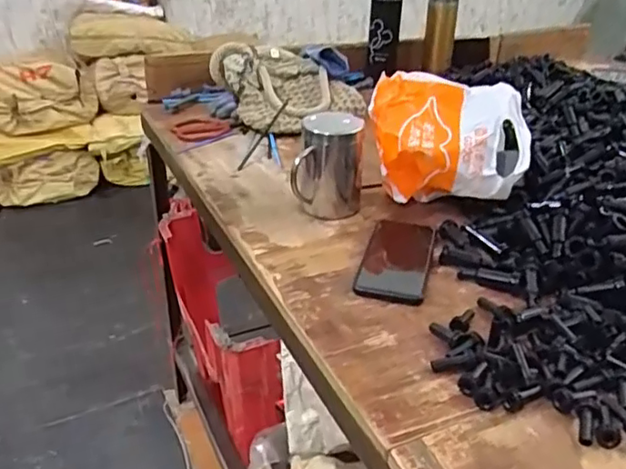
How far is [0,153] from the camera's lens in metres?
2.115

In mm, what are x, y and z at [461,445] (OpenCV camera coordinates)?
(115, 163, 470)

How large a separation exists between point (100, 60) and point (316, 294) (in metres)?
1.849

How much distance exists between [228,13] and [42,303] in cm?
148.0

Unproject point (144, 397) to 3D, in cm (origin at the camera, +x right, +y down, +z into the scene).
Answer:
(-40.5, 39.2, 146.2)

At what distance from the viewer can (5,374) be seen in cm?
147.3

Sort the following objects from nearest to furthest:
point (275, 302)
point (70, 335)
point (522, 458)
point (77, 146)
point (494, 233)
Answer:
point (522, 458), point (275, 302), point (494, 233), point (70, 335), point (77, 146)

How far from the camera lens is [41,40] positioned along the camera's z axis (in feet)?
8.185

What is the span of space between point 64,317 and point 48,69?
0.910 meters

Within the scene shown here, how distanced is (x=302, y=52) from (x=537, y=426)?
83.2 cm

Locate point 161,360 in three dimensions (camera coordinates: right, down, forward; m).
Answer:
(-0.373, 0.310, 1.500)

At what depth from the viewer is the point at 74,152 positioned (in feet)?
7.194

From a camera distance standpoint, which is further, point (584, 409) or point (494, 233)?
point (494, 233)

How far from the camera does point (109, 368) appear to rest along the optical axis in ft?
4.974

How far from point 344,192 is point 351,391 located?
0.336 meters

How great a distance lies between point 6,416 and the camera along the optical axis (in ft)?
4.528

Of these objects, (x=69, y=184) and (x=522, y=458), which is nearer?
(x=522, y=458)

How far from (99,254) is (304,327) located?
1568mm

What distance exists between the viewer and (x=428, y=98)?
0.777m

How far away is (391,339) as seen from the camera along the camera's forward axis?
1.906 feet

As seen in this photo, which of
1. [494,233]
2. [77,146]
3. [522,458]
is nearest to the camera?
[522,458]

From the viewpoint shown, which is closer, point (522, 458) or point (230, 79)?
point (522, 458)

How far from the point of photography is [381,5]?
1.192 meters
